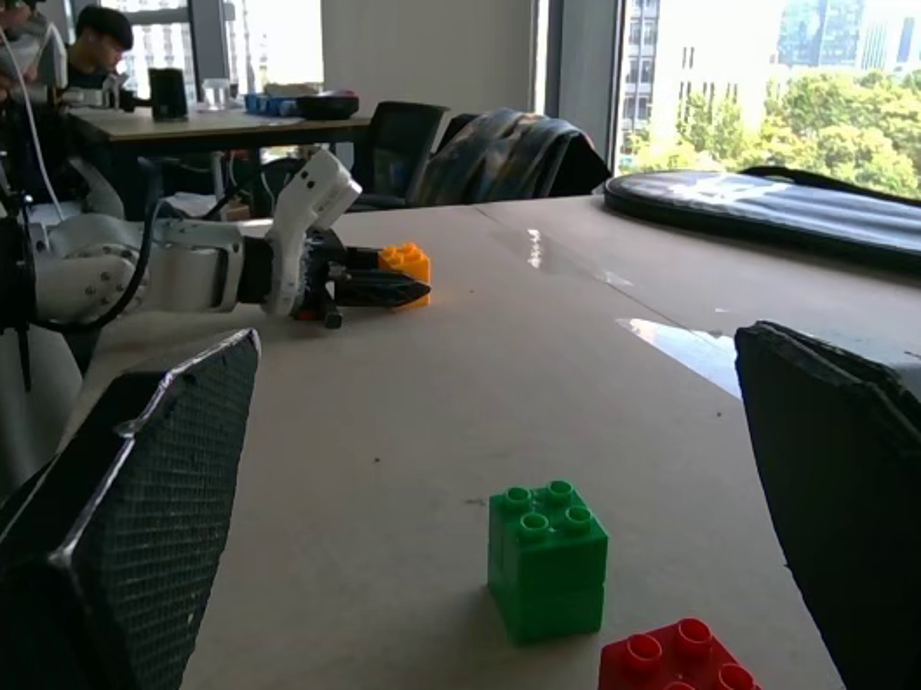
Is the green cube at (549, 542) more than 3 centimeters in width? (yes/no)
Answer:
Yes.
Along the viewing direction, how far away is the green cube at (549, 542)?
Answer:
Estimated at 22.3 centimeters.
